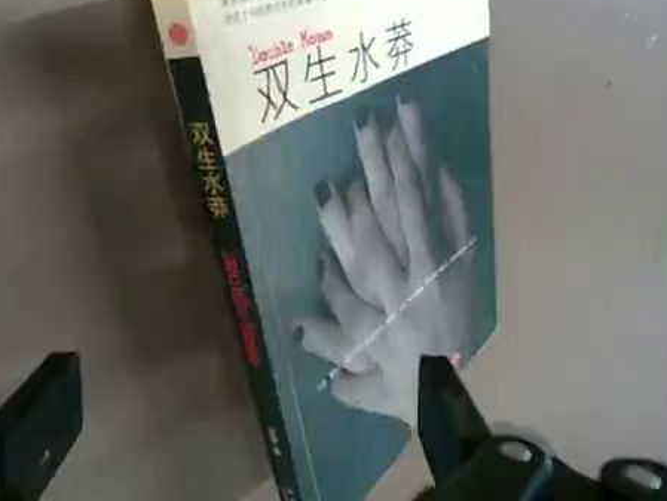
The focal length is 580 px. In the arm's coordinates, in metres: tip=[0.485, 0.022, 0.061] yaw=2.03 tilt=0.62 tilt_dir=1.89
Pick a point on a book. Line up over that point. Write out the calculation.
Book: at (355, 214)
Where the gripper would land: (162, 289)
Gap right in the picture ≈ 0.061 m
Gap up in the picture ≈ 0.024 m
Picture right, in the arm's axes = (cos(yaw), sin(yaw)) = (cos(2.03), sin(2.03)) = (-0.443, 0.896)
Picture up, in the arm's axes = (-sin(yaw), cos(yaw)) = (-0.896, -0.443)
Move = gap right * picture right + gap up * picture up = 0.061 * (-0.443, 0.896) + 0.024 * (-0.896, -0.443) = (-0.049, 0.044) m
New position = tip + move = (0.485, 0.022) + (-0.049, 0.044) = (0.436, 0.066) m
Distance to move = sqrt((-0.049)^2 + 0.044^2) = 0.066 m
Lined up to begin with (within 0.02 m)? 0.066 >= 0.02, so no
